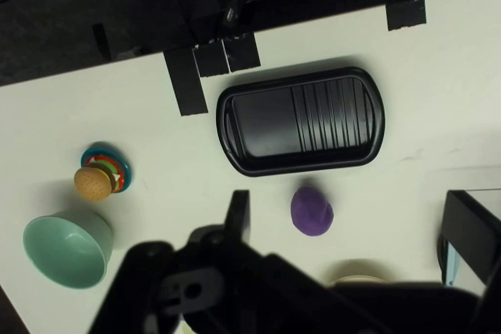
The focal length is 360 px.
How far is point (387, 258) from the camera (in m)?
0.658
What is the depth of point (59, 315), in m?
0.905
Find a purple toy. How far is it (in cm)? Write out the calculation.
Pixel: (311, 208)
Edge pixels: (294, 195), (328, 229)
Apparent size = sqrt((328 - 294)**2 + (229 - 195)**2) = 48 px
True size ~ 7.8 cm
Distance from the camera = focal length * true size / apparent size = 360 * 7.8 / 48 = 58.5 cm
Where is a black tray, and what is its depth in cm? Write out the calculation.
Pixel: (300, 123)
Edge pixels: (219, 136), (383, 111)
Apparent size = sqrt((383 - 219)**2 + (136 - 111)**2) = 166 px
True size ~ 26.1 cm
Distance from the camera = focal length * true size / apparent size = 360 * 26.1 / 166 = 56.6 cm
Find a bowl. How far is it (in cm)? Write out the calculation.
Pixel: (69, 237)
Edge pixels: (25, 249), (111, 249)
Apparent size = 111 - 25 = 86 px
True size ~ 16.6 cm
Distance from the camera = focal length * true size / apparent size = 360 * 16.6 / 86 = 69.5 cm
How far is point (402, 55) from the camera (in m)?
0.511
